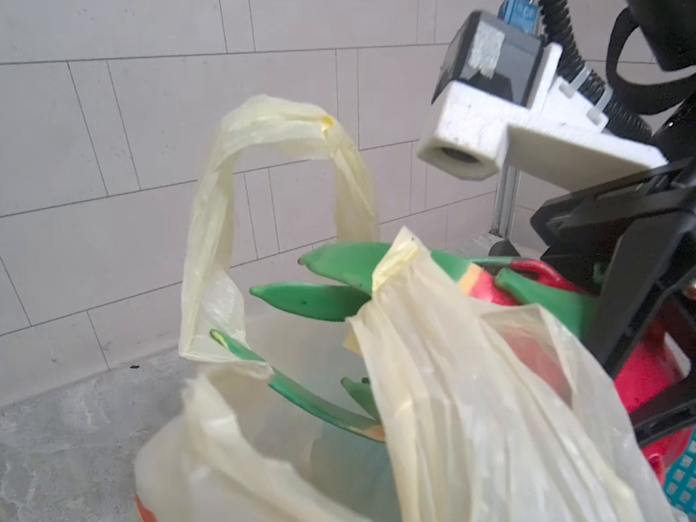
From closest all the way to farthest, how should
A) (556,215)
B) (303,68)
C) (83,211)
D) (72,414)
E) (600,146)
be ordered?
(600,146), (556,215), (72,414), (83,211), (303,68)

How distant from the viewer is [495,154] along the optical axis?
0.568 ft

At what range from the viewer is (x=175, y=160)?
58.3 centimetres

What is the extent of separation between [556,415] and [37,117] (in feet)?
1.87

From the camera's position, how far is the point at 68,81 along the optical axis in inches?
20.01

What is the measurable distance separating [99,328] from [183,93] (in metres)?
0.29

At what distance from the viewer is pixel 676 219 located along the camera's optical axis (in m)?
0.13

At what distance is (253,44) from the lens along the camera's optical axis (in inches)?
23.34

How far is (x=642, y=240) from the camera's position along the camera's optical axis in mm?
140

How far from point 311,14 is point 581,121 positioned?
512mm

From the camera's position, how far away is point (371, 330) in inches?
4.20

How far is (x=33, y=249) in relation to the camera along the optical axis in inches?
20.87

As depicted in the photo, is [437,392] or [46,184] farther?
[46,184]

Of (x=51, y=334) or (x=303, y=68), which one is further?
(x=303, y=68)

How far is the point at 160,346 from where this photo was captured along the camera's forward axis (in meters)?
0.62

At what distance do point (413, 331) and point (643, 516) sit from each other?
5.6 cm

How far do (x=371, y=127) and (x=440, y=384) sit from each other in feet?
2.17

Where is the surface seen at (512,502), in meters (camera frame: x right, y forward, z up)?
(0.029, 0.073, -0.040)

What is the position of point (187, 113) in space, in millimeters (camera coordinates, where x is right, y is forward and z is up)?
(-186, 576, 157)

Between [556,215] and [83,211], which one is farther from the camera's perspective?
[83,211]

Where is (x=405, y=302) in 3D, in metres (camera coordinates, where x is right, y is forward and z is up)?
(0.014, 0.111, -0.010)

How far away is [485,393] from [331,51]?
24.80 inches

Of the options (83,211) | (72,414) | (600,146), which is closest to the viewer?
(600,146)
